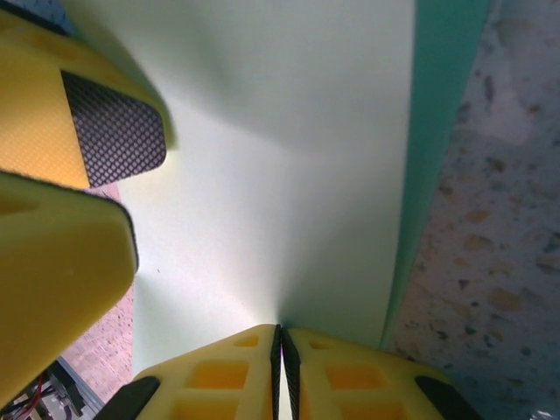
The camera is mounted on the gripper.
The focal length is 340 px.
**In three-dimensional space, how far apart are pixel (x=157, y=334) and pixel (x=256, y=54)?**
About 132 mm.

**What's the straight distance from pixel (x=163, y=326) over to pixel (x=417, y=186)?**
About 125 mm.

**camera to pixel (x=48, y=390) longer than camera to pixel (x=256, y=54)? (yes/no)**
Yes.

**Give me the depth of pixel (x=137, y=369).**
About 194 mm.

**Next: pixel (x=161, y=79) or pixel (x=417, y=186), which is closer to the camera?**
Pixel (x=417, y=186).

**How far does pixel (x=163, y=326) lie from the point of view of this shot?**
About 143 mm.

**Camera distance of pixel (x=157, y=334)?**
About 151 mm.

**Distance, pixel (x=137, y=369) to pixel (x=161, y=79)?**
About 174 mm.

